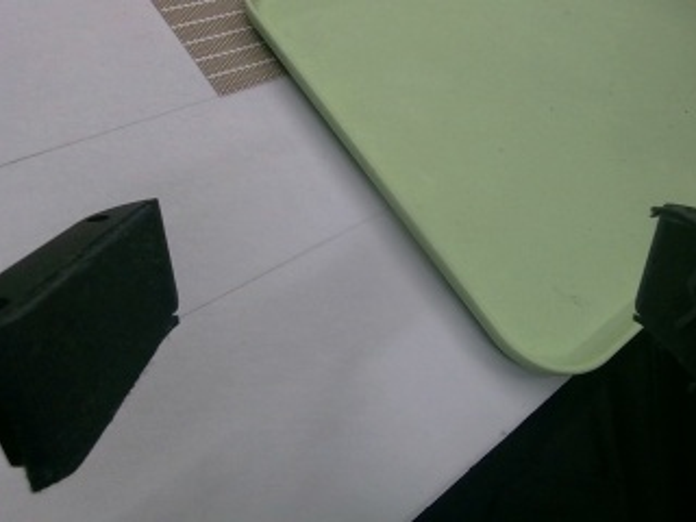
- The surface at x=368, y=279 and the surface at x=118, y=44: distance?
a) 16.6 centimeters b) 23.5 centimeters
- a) 16.6 centimeters
- Estimate depth: the surface at x=20, y=42.
a) 86.4 centimeters b) 34.7 centimeters c) 21.9 centimeters d) 54.7 centimeters
- c) 21.9 centimeters
- What's the range from the camera to the surface at x=118, y=44?
a) 12.4 centimeters b) 23.0 centimeters
- b) 23.0 centimeters
- What depth does the camera see the surface at x=649, y=212 at?
a) 24.2 centimeters b) 11.5 centimeters c) 16.7 centimeters
- a) 24.2 centimeters
